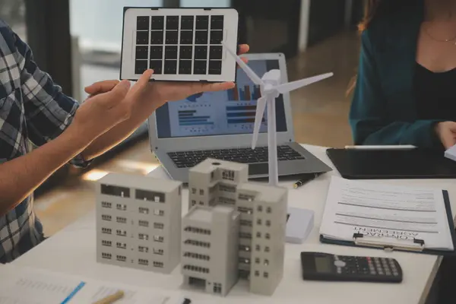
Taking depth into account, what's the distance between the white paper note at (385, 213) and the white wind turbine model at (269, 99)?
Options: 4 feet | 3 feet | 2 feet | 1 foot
1 foot
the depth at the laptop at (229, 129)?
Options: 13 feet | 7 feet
7 feet
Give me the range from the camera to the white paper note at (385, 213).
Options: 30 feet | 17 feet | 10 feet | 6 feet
6 feet
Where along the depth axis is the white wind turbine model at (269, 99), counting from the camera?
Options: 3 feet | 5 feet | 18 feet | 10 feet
5 feet
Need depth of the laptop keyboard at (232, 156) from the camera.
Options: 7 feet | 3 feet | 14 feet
7 feet
